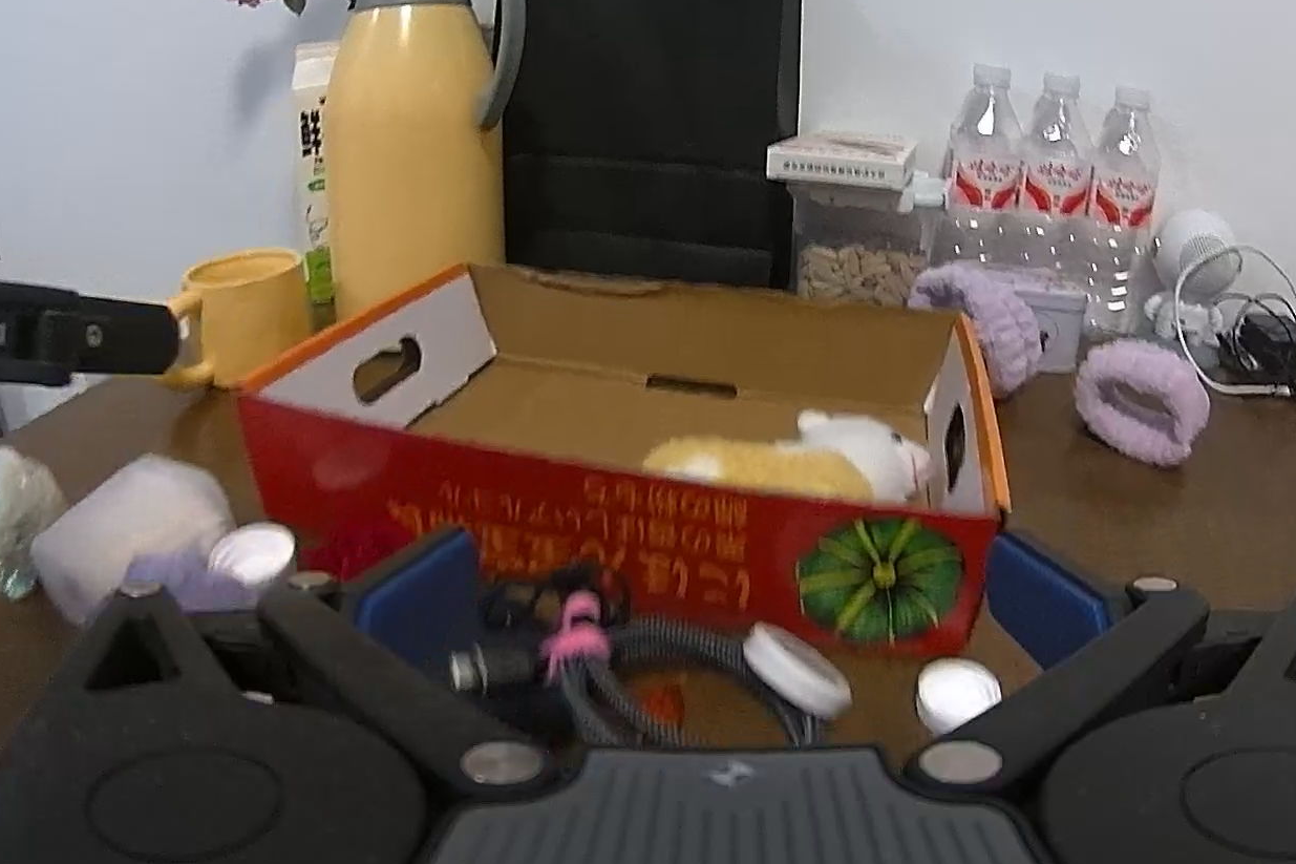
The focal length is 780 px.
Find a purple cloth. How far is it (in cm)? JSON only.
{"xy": [1004, 328], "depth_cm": 48.6}
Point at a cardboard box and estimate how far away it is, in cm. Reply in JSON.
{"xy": [503, 404], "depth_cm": 46.9}
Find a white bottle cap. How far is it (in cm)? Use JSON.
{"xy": [777, 655], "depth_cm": 23.7}
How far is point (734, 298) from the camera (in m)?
0.478
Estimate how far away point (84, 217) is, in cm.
94.5
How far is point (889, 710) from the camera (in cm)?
25.4
